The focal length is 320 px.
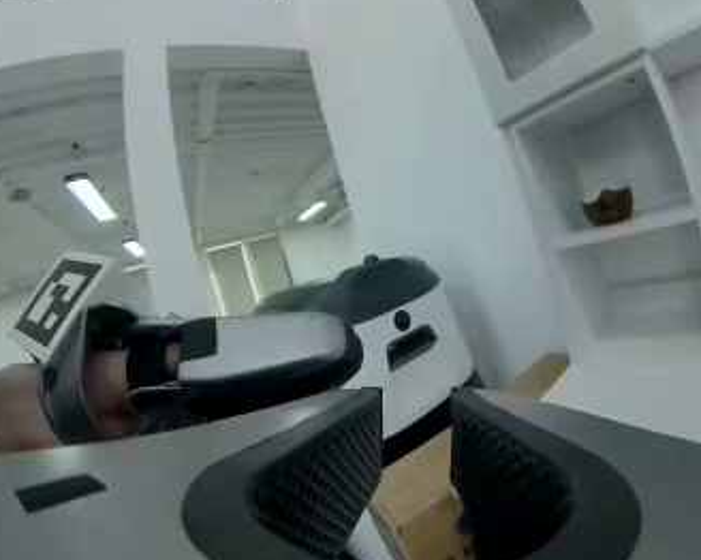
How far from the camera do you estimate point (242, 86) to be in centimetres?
217.5

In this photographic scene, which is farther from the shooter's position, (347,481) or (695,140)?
(695,140)

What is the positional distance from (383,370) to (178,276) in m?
0.973

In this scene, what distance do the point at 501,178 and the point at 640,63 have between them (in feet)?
1.870

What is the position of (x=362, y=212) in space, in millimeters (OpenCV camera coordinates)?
(54, -340, 1624)

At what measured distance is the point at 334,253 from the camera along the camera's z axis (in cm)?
544.0

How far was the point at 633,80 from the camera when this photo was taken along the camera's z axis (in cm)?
33.2

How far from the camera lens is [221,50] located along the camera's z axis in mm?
1500

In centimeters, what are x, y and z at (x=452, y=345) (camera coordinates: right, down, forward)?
(29.0, 19.7, 91.7)

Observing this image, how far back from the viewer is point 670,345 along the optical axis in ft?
1.371

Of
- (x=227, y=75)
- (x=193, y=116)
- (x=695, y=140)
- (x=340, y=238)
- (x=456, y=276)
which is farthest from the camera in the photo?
(x=340, y=238)

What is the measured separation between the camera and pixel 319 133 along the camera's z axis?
3.302m

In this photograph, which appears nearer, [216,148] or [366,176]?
[366,176]

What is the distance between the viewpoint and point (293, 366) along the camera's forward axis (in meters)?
0.112

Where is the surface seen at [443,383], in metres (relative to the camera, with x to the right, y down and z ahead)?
(0.251, 0.298, 0.880)

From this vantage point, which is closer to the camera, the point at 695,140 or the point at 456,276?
the point at 695,140

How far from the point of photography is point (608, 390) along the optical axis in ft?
1.430

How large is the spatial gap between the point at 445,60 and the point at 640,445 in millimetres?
1148

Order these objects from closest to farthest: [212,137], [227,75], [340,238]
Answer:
[227,75], [212,137], [340,238]

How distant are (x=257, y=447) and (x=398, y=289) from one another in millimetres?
795

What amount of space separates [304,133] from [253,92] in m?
0.986

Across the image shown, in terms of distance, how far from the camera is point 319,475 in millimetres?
86

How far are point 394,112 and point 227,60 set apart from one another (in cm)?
113.6
